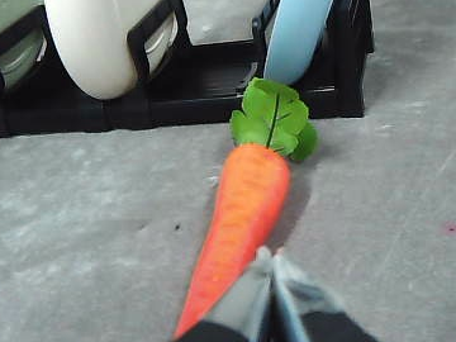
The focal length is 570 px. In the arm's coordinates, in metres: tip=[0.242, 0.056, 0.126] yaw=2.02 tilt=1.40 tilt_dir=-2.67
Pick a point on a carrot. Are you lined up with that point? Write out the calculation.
Carrot: at (242, 218)
Where the gripper would land if lowered vertically: below the picture
Error right in the picture ≈ -0.028 m
Error up in the picture ≈ 0.135 m
Picture right, in the arm's axes = (cos(yaw), sin(yaw)) = (cos(2.02), sin(2.02)) = (-0.434, 0.901)
Picture up, in the arm's axes = (-sin(yaw), cos(yaw)) = (-0.901, -0.434)
Move = error right × picture right + error up × picture up = -0.028 × (-0.434, 0.901) + 0.135 × (-0.901, -0.434) = (-0.109, -0.084) m
Goal = tip + move = (0.242, 0.056) + (-0.109, -0.084) = (0.133, -0.028) m
Length of the move = √((-0.109)² + (-0.084)²) = 0.138 m
Lined up (within 0.02 m)? 0.138 ≥ 0.02, so no
